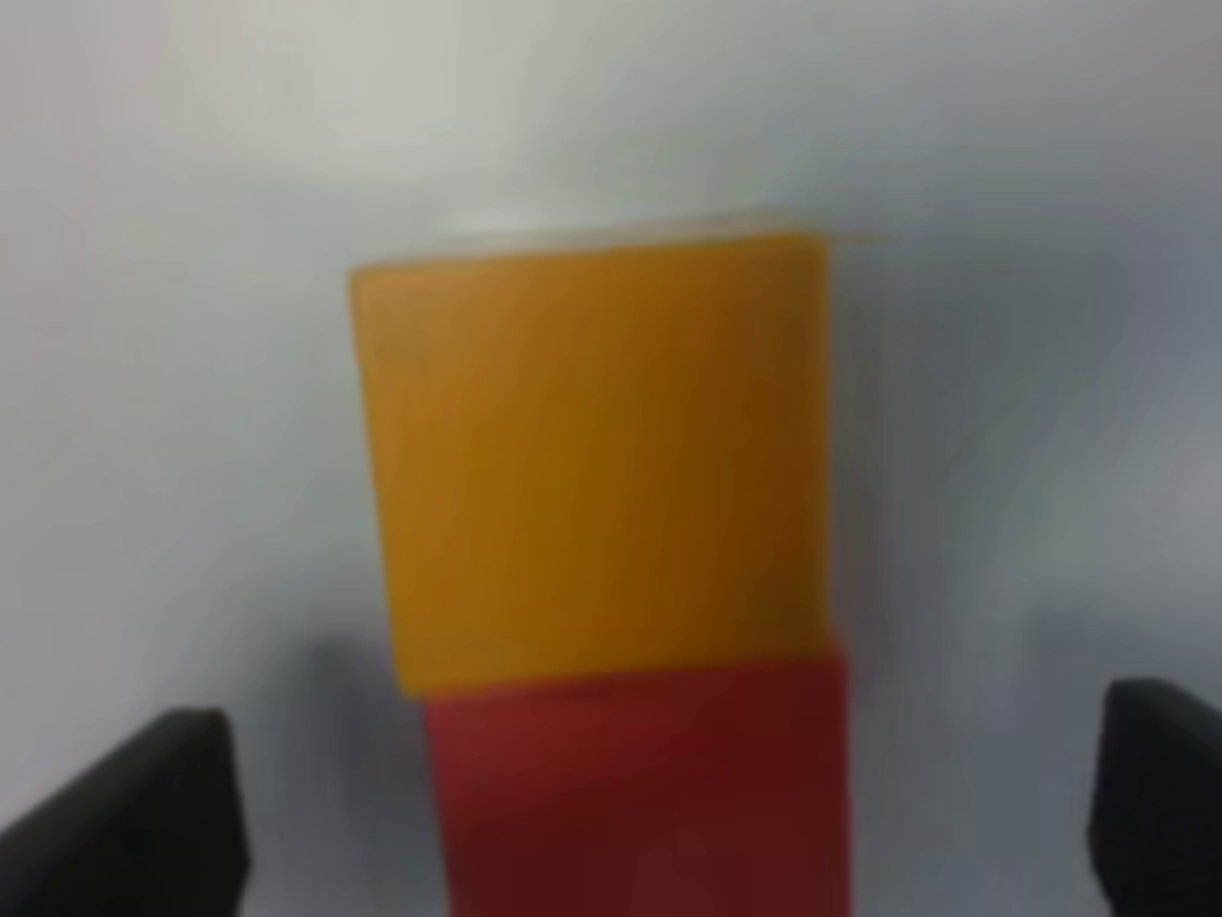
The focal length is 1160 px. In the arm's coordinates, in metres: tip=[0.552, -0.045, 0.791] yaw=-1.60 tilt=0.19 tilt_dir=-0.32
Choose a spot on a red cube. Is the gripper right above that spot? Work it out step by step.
Red cube: pixel (642, 784)
Spot straight below the gripper: (639, 749)
Error right in the image ~ 0.000 m
Error up in the image ~ -0.001 m
Image right, in the arm's axes = (cos(yaw), sin(yaw)) = (cos(-1.60), sin(-1.60)) = (-0.029, -1.000)
Image up, in the arm's axes = (-sin(yaw), cos(yaw)) = (1.000, -0.029)
Move = error right * image right + error up * image up = 0.000 * (-0.029, -1.000) + (-0.001) * (1.000, -0.029) = (-0.001, 0.000) m
New position = tip + move = (0.552, -0.045) + (-0.001, 0.000) = (0.551, -0.045) m
Distance to move = sqrt((-0.001)**2 + 0.000**2) = 0.001 m
Lined up (within 0.02 m)? 0.001 < 0.02, so yes
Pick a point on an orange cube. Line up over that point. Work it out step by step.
Orange cube: pixel (602, 459)
Spot straight below the gripper: (639, 749)
Error right in the image ~ -0.005 m
Error up in the image ~ 0.033 m
Image right, in the arm's axes = (cos(yaw), sin(yaw)) = (cos(-1.60), sin(-1.60)) = (-0.029, -1.000)
Image up, in the arm's axes = (-sin(yaw), cos(yaw)) = (1.000, -0.029)
Move = error right * image right + error up * image up = -0.005 * (-0.029, -1.000) + 0.033 * (1.000, -0.029) = (0.033, 0.004) m
New position = tip + move = (0.552, -0.045) + (0.033, 0.004) = (0.585, -0.041) m
Distance to move = sqrt(0.033**2 + 0.004**2) = 0.033 m
Lined up to begin with (within 0.02 m)? 0.033 >= 0.02, so no
